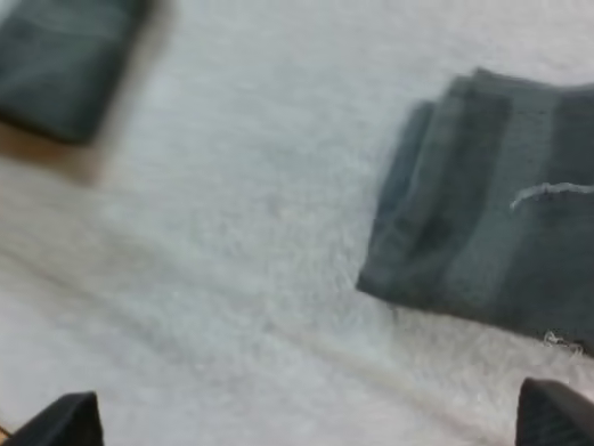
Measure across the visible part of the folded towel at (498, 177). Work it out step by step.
True span ≈ 15.8 cm
Edges: (489, 324), (505, 76)
Span in the image = √((505 − 489)² + (324 − 76)²) = 249 px
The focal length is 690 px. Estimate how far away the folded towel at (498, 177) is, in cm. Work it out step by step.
Distance = focal length × true span / span in the image = 690 × 15.8 / 249 = 43.8 cm
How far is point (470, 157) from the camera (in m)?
0.43
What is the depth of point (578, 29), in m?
0.46
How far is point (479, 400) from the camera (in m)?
0.41
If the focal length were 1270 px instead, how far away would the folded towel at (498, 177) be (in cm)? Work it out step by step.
Distance = focal length × true span / span in the image = 1270 × 15.8 / 249 = 80.6 cm
